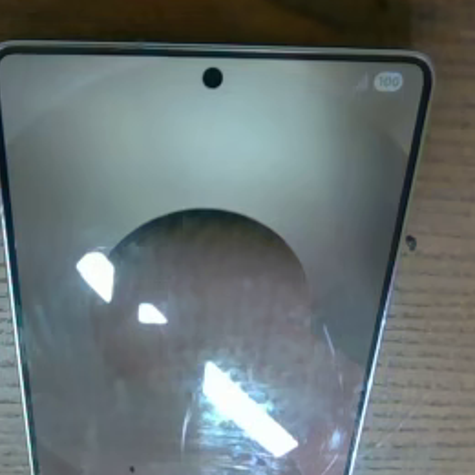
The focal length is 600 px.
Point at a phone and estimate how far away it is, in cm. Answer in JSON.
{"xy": [207, 163], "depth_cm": 10.9}
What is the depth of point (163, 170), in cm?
10.9
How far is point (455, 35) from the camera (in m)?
0.109
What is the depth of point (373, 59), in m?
0.102
